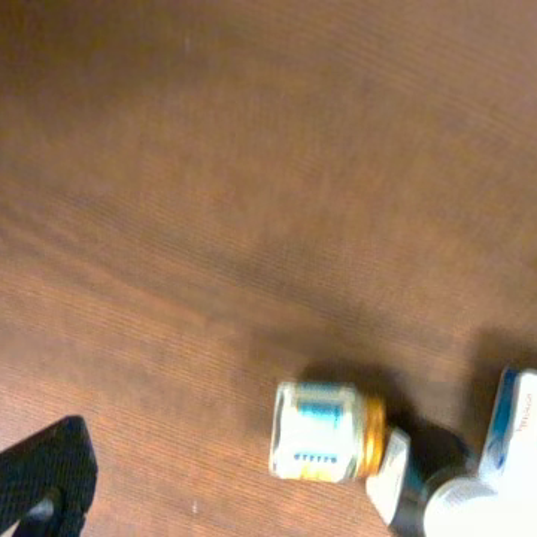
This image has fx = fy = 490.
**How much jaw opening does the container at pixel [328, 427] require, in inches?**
2.0 inches.

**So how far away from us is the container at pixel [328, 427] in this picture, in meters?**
0.220 meters.

